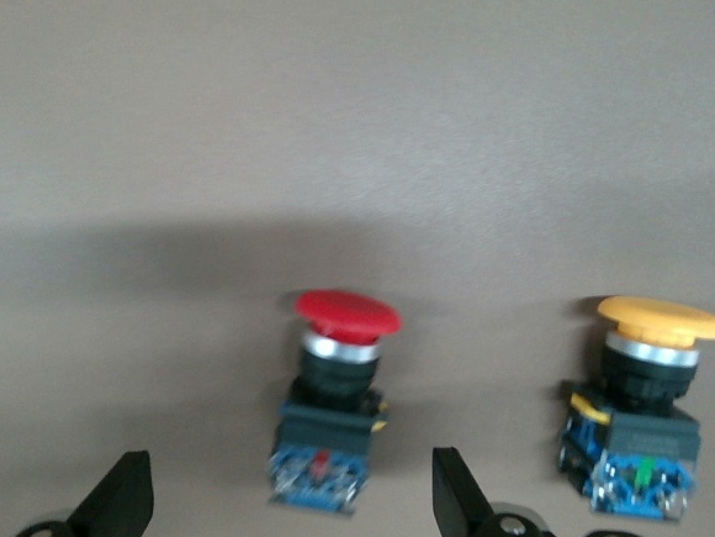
> Estimate the distance between the camera and the orange-yellow cap near column 656, row 319.
16.5 centimeters or so.
> Report the horizontal and vertical correction that brings the gripper in line with the orange-yellow cap near column 656, row 319.
The move is 12.7 centimeters right and 4.7 centimeters up.
